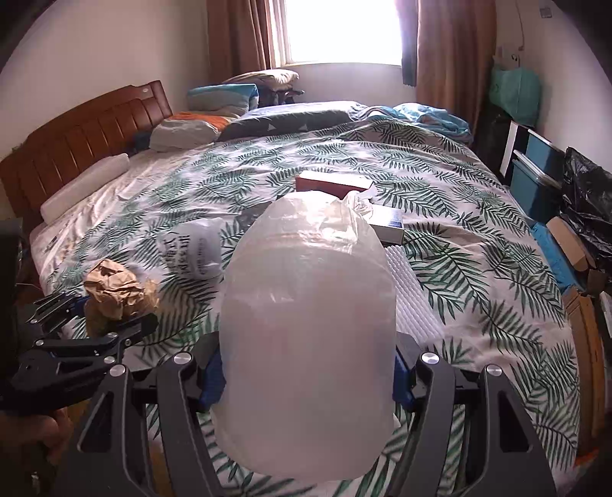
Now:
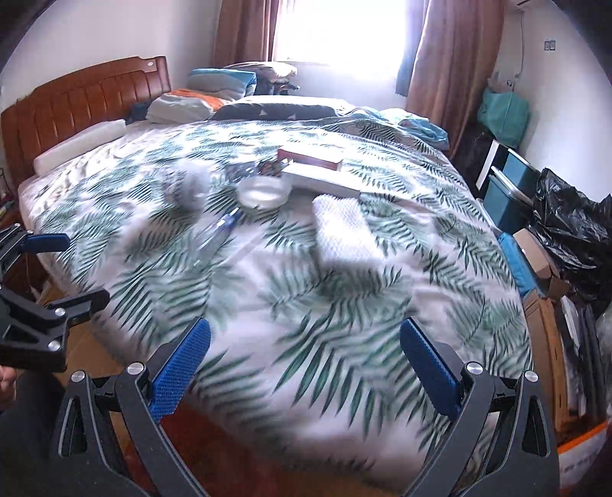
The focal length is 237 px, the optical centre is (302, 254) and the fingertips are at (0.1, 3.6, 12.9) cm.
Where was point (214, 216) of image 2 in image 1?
[233, 287]
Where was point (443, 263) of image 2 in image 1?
[501, 312]
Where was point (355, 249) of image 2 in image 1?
[411, 326]
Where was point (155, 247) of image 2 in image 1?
[171, 337]
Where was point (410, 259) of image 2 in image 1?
[470, 320]
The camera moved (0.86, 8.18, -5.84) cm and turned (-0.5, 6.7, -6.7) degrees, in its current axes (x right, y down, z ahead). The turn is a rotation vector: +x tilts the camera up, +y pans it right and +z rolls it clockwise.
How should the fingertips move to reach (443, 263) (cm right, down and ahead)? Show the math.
Same point in image 1: (501, 312)
Lens distortion: too large to triangulate
Depth ≈ 28.4 cm
Right of the camera ≈ 19.4 cm
Down from the camera ≈ 1.2 cm
Offset = (right, down, depth) - fingertips = (19.4, 1.2, 28.4) - (0.1, 3.6, 12.9) = (19.3, -2.4, 15.5) cm
Between the fingers? no
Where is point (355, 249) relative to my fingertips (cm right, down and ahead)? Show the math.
Same point in image 1: (411, 326)
Lens distortion: too large to triangulate
Depth ≈ 26.8 cm
Right of the camera ≈ 6.2 cm
Down from the camera ≈ -0.5 cm
Offset = (right, down, depth) - fingertips = (6.2, -0.5, 26.8) - (0.1, 3.6, 12.9) = (6.1, -4.1, 13.9) cm
Between the fingers? no
